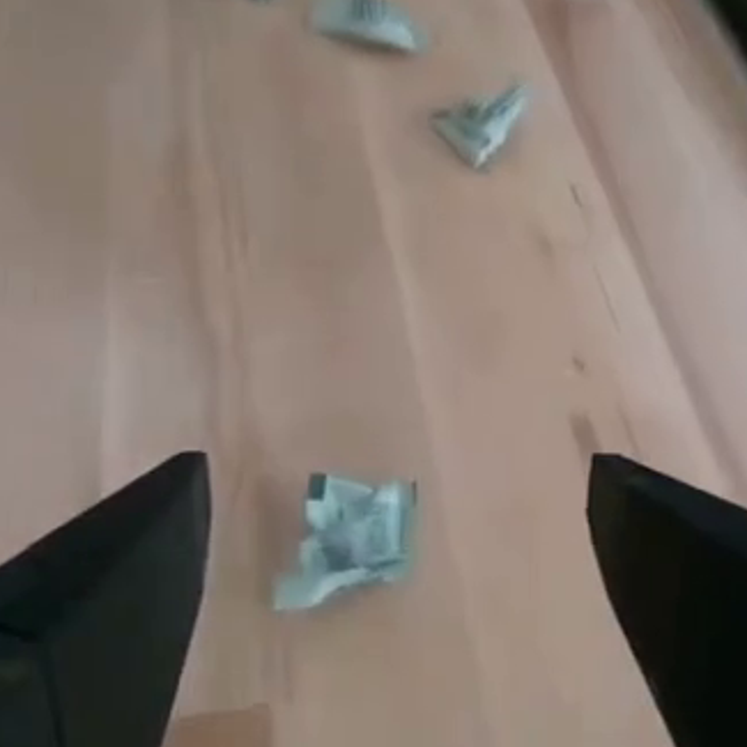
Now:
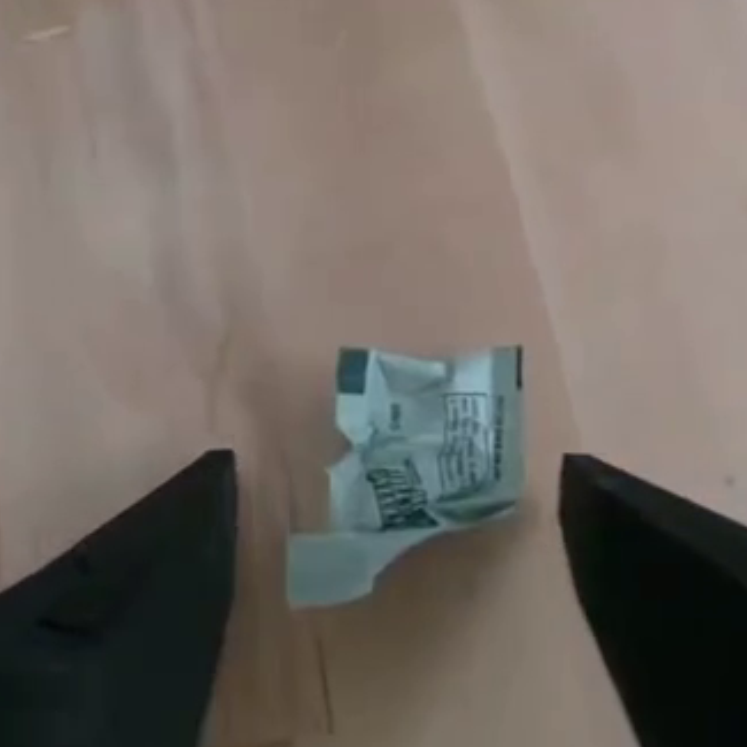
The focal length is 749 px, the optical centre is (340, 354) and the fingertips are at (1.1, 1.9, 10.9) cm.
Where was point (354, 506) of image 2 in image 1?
[314, 562]
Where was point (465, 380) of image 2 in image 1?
[383, 498]
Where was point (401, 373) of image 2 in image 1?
[345, 491]
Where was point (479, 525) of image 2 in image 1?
[387, 575]
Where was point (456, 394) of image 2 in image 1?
[377, 503]
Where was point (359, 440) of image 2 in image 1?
[319, 526]
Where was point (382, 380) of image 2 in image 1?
[334, 494]
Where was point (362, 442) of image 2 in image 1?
[321, 528]
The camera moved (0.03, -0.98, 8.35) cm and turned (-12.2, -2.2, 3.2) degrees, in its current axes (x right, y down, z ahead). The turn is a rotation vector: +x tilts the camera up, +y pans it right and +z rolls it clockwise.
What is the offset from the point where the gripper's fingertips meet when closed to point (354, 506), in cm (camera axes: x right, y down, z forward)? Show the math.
In image 1: (314, 562)
Lens distortion: small
Corrected for the turn = (314, 562) rotated by (12.2, 2.2, -3.2) degrees = (350, 398)
Parallax in y = 398 − 506 = -108 px
Pixels from centre = 398 − 354 = 44 px
Depth = (focal length × move down − pixels from centre × move ahead) ÷ parallax = (749 × (-0.98) − 44 × 8.35) ÷ (-108) = (-734.02 − 367.4) ÷ (-108) = -1101.42 ÷ (-108) = 10.2 cm
Right of the camera = (x − centre x) × depth ÷ focal length = (354 − 340) × 10.2 ÷ 749 = 0.2 cm
Down from the camera = (y − centre y) × depth ÷ focal length = (506 − 354) × 10.2 ÷ 749 = 2.1 cm
Offset = (right, down, depth) − fingertips = (0.2, 2.1, 10.2) − (1.1, 1.9, 10.9) = (-0.9, 0.2, -0.7) cm
Is that point where the fingertips would close? yes
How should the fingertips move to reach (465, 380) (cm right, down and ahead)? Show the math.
In image 1: (383, 498)
Lens distortion: small
Corrected for the turn = (383, 498) rotated by (12.2, 2.2, -3.2) degrees = (414, 334)
Parallax in x = 414 − 465 = -51 px
Pixels from centre = 414 − 340 = 74 px
Depth = (focal length × move right − pixels from centre × move ahead) ÷ parallax = (749 × 0.03 − 74 × 8.35) ÷ (-51) = (22.47 − 617.9) ÷ (-51) = -595.43 ÷ (-51) = 11.7 cm
Right of the camera = (x − centre x) × depth ÷ focal length = (465 − 340) × 11.7 ÷ 749 = 2.0 cm
Down from the camera = (y − centre y) × depth ÷ focal length = (380 − 354) × 11.7 ÷ 749 = 0.4 cm
Offset = (right, down, depth) − fingertips = (2.0, 0.4, 11.7) − (1.1, 1.9, 10.9) = (0.9, -1.5, 0.8) cm
Is that point where the fingertips would close? maybe
